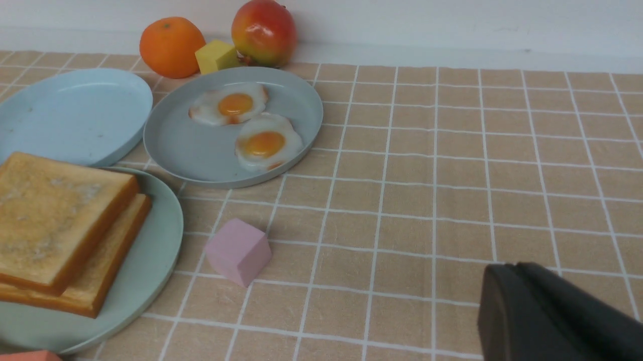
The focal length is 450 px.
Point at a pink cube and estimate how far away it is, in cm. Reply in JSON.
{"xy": [237, 247], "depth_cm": 34.8}
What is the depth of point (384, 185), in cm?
42.7
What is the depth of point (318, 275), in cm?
36.7
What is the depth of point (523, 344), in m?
0.077
